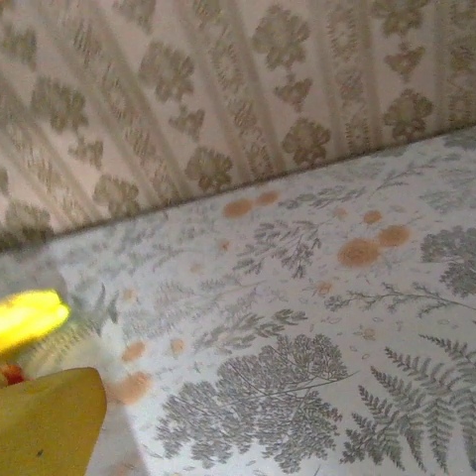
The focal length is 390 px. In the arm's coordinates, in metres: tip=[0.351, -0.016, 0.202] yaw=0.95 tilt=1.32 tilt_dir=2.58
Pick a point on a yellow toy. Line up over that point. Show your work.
Yellow toy: pixel (12, 316)
Going straight down, the gripper lands: below the image
Offset right in the image ~ -0.309 m
Offset up in the image ~ 0.187 m
Image right, in the arm's axes = (cos(yaw), sin(yaw)) = (cos(0.95), sin(0.95)) = (0.582, 0.813)
Image up, in the arm's axes = (-sin(yaw), cos(yaw)) = (-0.813, 0.582)
Move = offset right * image right + offset up * image up = -0.309 * (0.582, 0.813) + 0.187 * (-0.813, 0.582) = (-0.332, -0.142) m
New position = tip + move = (0.351, -0.016) + (-0.332, -0.142) = (0.019, -0.158) m
Distance to move = sqrt((-0.332)**2 + (-0.142)**2) = 0.361 m
Lined up to begin with (within 0.02 m)? 0.361 >= 0.02, so no
